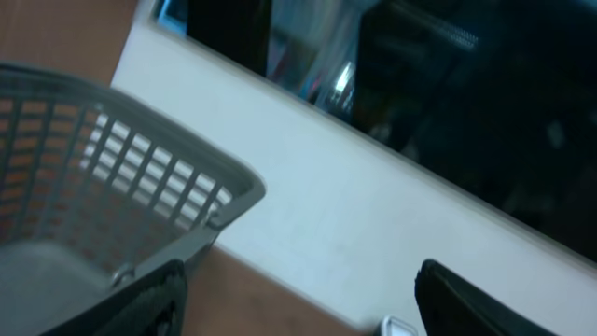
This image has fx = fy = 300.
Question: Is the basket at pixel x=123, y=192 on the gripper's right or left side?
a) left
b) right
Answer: a

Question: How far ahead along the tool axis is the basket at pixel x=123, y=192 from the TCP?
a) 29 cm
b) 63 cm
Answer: a

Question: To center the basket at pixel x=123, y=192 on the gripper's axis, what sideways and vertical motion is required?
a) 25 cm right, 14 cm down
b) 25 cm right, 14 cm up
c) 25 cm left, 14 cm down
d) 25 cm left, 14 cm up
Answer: c

